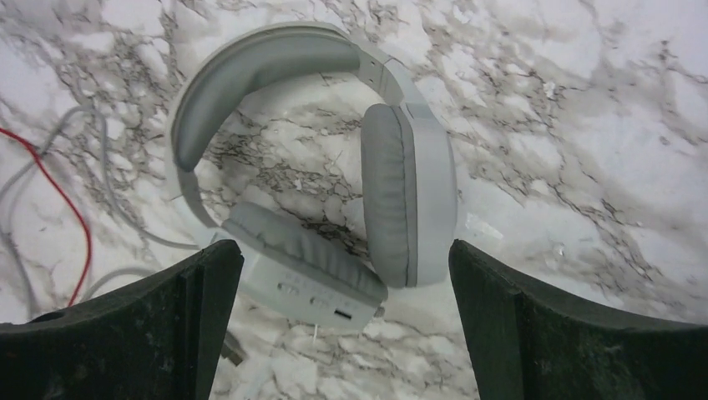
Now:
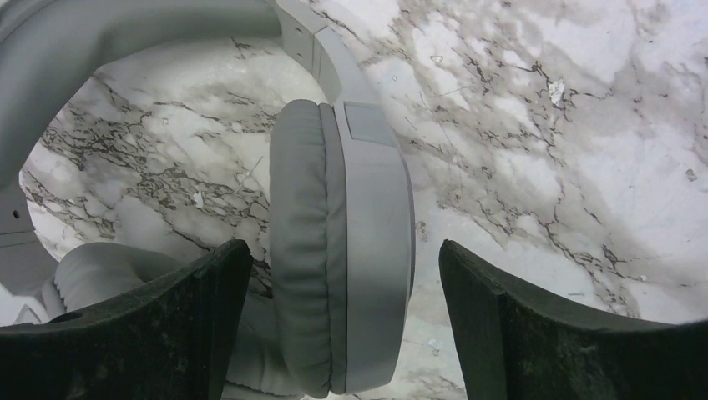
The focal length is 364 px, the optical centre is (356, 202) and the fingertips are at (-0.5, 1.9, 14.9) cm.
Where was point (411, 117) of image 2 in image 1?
[445, 115]
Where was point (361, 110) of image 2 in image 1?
[419, 108]
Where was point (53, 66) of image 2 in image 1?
[225, 95]
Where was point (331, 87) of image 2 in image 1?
[394, 97]
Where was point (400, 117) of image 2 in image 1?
[438, 115]
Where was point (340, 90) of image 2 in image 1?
[402, 97]
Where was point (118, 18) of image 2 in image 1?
[263, 63]
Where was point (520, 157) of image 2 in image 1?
[527, 137]
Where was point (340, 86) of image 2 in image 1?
[402, 94]
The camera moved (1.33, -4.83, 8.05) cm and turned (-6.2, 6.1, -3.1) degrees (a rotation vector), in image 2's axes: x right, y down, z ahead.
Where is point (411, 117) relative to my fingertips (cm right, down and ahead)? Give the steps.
In image 1: (445, 115)
Lens distortion: small
With the camera's turn undone = (445, 115) rotated by (6.2, -6.1, 3.1) degrees = (413, 78)
Disparity in y = 78 − 117 = -39 px
Pixels from centre = 78 − 202 = -124 px
Depth = (focal length × move down − pixels from centre × move ahead) / disparity = (364 × (-4.83) − (-124) × 8.05) / (-39) = (-1758.12 − (-998.2)) / (-39) = -759.92 / (-39) = 19.5 cm
Right of the camera = (x − centre x) × depth / focal length = (411 − 356) × 19.5 / 364 = 2.9 cm
Down from the camera = (y − centre y) × depth / focal length = (117 − 202) × 19.5 / 364 = -4.6 cm
From the fingertips = (right, down, depth) − fingertips = (2.9, -4.6, 19.5) − (-0.5, 1.9, 14.9) = (3.4, -6.5, 4.6) cm
Is that point where the fingertips would close? no
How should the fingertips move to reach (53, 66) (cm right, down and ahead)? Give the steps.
In image 1: (225, 95)
Lens distortion: small
With the camera's turn undone = (225, 95) rotated by (6.2, -6.1, 3.1) degrees = (180, 36)
Disparity in x = 180 − 53 = 127 px
Pixels from centre = 180 − 356 = -176 px
Depth = (focal length × move right − pixels from centre × move ahead) / disparity = (364 × 1.33 − (-176) × 8.05) / 127 = (484.12 − (-1416.8)) / 127 = 1900.92 / 127 = 15.0 cm
Right of the camera ≈ -12.7 cm
Down from the camera ≈ -5.7 cm
From the fingertips = (right, down, depth) − fingertips = (-12.7, -5.7, 15.0) − (-0.5, 1.9, 14.9) = (-12.2, -7.6, 0.1) cm
Is that point where the fingertips would close? no
